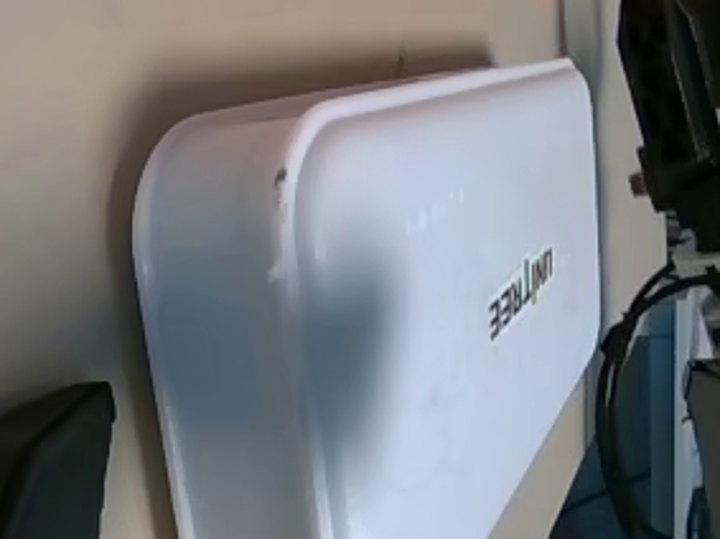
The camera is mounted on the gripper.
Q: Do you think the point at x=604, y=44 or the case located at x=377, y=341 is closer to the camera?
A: The case located at x=377, y=341.
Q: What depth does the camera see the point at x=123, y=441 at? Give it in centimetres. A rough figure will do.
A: Approx. 14 centimetres.
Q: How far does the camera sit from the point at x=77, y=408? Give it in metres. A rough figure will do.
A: Approx. 0.11 metres.
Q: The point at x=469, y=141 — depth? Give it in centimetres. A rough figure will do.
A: Approx. 18 centimetres.
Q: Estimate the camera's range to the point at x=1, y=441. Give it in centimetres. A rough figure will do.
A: Approx. 10 centimetres.
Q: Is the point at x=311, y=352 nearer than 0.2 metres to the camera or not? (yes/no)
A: Yes.
